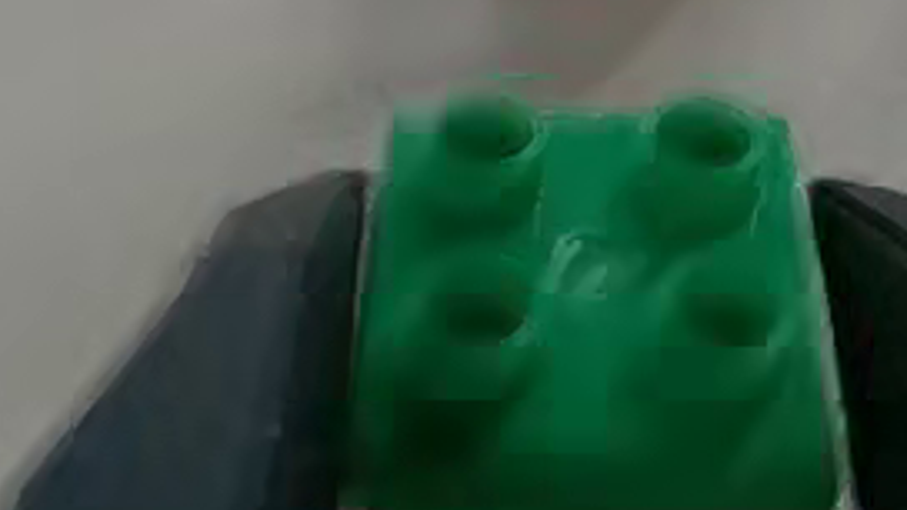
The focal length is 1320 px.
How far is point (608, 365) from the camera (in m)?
0.085
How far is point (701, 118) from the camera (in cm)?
9.6
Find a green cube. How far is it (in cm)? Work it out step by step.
Position in the image: (591, 391)
Edges: (354, 396), (831, 403)
Apparent span = √((831 - 354)² + (403 - 396)²) = 477 px
Physical span ≈ 3.1 cm
Distance = focal length · physical span / apparent span = 1320 · 3.1 / 477 = 8.6 cm
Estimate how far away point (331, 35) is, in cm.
16.3
